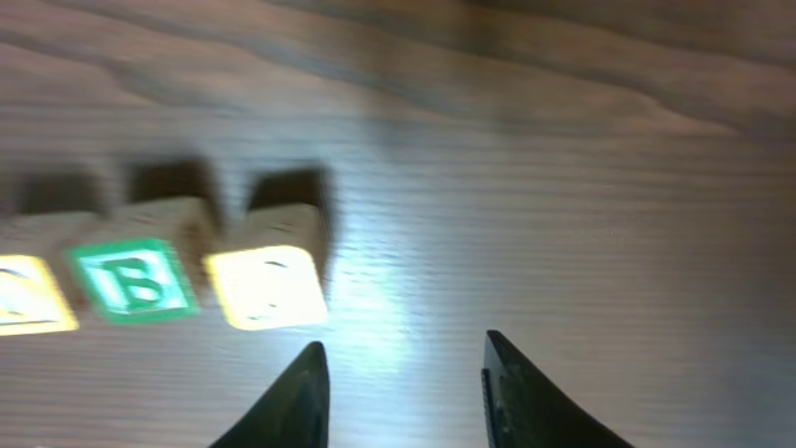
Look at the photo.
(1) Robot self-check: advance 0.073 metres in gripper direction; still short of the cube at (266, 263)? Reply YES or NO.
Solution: NO
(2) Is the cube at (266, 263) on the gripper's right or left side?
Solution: left
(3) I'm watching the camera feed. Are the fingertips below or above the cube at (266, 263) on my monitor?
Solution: below
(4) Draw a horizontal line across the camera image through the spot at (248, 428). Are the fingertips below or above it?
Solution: above
